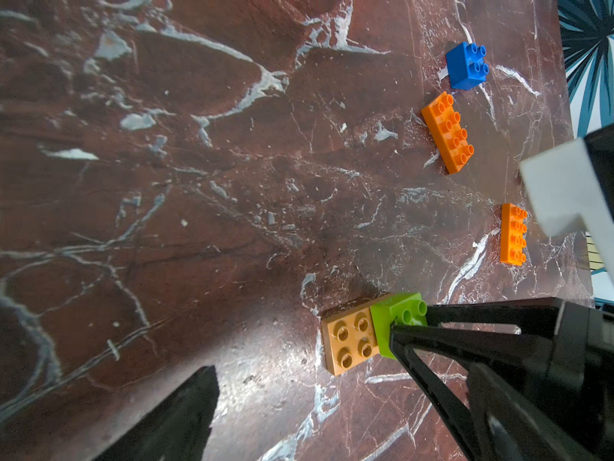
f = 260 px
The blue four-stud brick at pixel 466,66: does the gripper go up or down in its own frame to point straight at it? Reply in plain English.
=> In the gripper's frame, pointing straight at the blue four-stud brick at pixel 466,66 requires the gripper to move up.
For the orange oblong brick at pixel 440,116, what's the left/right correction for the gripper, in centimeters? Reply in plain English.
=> In the left-right direction, the orange oblong brick at pixel 440,116 is displaced from the claw by 8.9cm to the right.
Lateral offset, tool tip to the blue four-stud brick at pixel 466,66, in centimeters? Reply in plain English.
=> Relative to the jaws, the side-to-side position of the blue four-stud brick at pixel 466,66 is 11.8cm to the right.
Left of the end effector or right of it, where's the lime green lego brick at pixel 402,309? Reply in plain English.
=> Aligning the TCP with the lime green lego brick at pixel 402,309 requires a shift to the right.
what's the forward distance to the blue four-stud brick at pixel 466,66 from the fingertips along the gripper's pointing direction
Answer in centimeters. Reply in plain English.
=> Only counting the approach direction, the blue four-stud brick at pixel 466,66 is forward of the fingertip plane by 21.9cm.
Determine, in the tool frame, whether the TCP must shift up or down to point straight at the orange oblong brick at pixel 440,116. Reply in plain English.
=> In gripper coordinates, the vertical direction toward the orange oblong brick at pixel 440,116 is up.
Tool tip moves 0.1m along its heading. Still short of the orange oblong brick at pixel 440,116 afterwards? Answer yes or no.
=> Yes.
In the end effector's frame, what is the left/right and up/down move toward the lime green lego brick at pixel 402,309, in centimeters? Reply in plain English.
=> In gripper coordinates, pointing the fingers straight at the lime green lego brick at pixel 402,309 calls for a shift of 3.8cm to the right and 2.6cm down.
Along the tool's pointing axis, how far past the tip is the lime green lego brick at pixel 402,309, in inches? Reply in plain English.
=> Measured along the approach axis, the fingertips are short of the lime green lego brick at pixel 402,309 by 2.4in.
